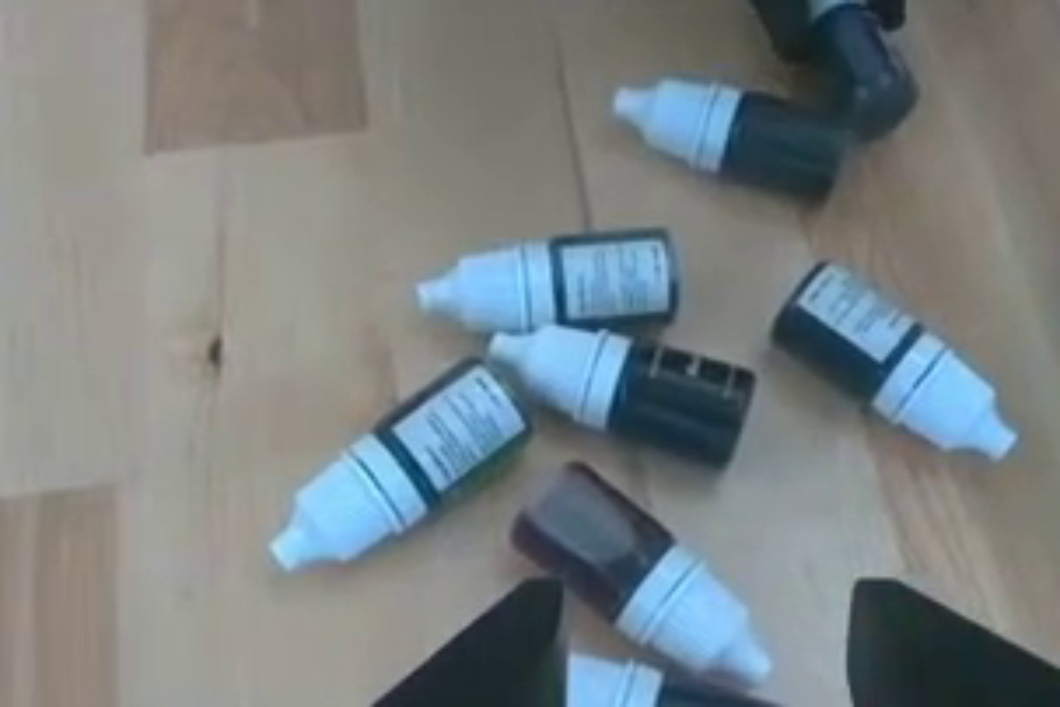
- Judging by the image, how wide do you think the bottle @ 844,330 is?
- 1.7 cm.
- Which sits in front relative to the camera, the white cap @ 610,684 or the bottle @ 844,330?
- The white cap.
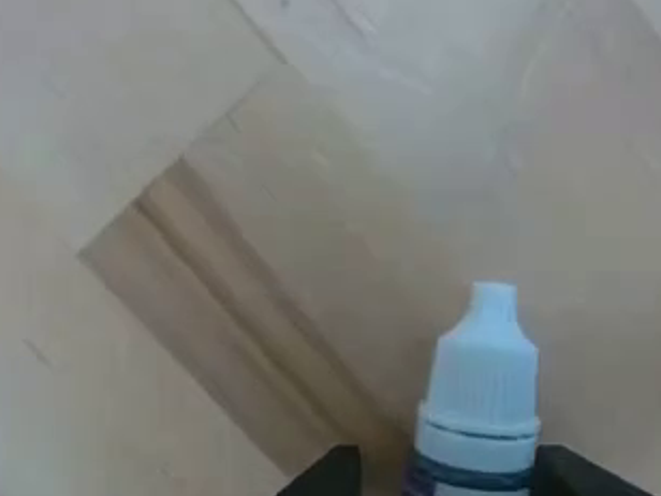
- Judging by the image, how wide do you think the white cap @ 481,383 is?
- 1.5 cm.
